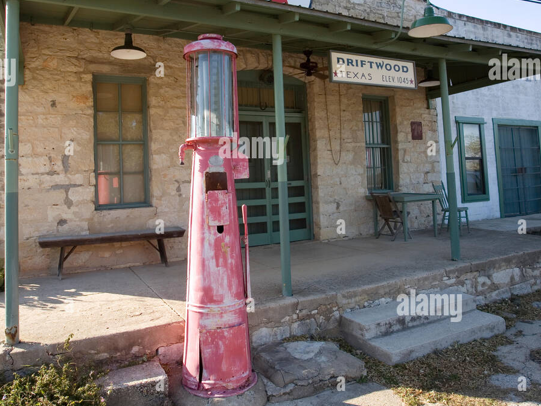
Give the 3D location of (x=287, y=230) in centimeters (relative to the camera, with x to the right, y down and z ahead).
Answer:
(17, 29, 477)

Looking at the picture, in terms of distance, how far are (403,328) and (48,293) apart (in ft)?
12.0

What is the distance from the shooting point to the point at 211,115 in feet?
11.0

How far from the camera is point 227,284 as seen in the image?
11.1 ft

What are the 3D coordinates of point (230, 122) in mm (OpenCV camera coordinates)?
(-314, -628, 3463)

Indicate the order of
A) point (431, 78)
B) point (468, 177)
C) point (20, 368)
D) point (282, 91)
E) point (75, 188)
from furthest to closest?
point (468, 177) > point (431, 78) > point (75, 188) > point (282, 91) > point (20, 368)

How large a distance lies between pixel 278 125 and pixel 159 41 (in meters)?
2.64

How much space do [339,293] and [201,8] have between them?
3.32 metres

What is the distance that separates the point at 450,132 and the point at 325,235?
8.67ft

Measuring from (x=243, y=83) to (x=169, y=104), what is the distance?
4.88 feet

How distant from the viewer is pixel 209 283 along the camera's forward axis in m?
3.34

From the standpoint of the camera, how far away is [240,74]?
7.09 metres

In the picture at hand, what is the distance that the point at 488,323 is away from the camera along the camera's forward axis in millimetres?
4810

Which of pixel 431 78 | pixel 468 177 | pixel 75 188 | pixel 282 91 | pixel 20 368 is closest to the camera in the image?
pixel 20 368

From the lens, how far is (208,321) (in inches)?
131

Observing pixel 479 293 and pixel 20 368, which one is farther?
pixel 479 293

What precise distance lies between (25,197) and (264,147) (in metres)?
3.65

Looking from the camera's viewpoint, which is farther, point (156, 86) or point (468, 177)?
point (468, 177)

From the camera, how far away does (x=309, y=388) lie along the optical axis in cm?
363

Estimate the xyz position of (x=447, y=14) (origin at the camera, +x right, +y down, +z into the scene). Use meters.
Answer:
(3.85, -4.11, 9.74)

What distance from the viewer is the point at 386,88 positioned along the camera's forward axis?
8.48 meters

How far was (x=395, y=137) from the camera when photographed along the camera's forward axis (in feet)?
28.3
